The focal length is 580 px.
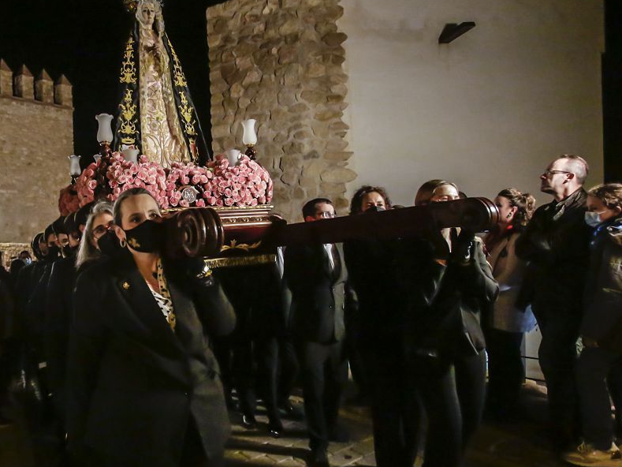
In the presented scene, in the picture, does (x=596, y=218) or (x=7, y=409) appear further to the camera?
(x=7, y=409)

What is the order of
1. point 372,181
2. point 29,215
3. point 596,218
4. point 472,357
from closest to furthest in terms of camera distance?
point 472,357
point 596,218
point 372,181
point 29,215

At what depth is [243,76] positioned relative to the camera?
722 centimetres

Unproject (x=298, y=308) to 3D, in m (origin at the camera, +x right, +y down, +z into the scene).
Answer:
(-0.09, 0.51, 3.96)

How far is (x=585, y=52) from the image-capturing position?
27.5 ft

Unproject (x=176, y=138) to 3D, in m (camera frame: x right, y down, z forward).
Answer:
(-1.16, -0.82, 4.93)

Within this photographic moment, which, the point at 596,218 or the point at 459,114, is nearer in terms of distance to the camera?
the point at 596,218

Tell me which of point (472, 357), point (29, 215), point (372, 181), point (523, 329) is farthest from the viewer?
point (29, 215)

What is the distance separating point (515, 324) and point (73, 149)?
2827cm

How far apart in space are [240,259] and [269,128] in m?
3.14

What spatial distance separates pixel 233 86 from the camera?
24.0ft

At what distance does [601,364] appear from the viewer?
11.8ft

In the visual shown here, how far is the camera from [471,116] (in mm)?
7245

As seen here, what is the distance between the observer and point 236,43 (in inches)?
287

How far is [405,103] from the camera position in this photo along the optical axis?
6.88m

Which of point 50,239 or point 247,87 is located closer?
point 50,239

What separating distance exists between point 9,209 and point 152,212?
1054 inches

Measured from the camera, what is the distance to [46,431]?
4.35 meters

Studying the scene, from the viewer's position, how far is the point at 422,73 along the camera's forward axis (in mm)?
6996

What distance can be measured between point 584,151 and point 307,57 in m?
4.24

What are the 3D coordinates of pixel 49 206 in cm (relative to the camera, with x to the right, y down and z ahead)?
(-1269, -132, 2733)

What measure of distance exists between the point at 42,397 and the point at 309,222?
3.26 m

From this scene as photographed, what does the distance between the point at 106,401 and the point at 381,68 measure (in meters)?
5.60
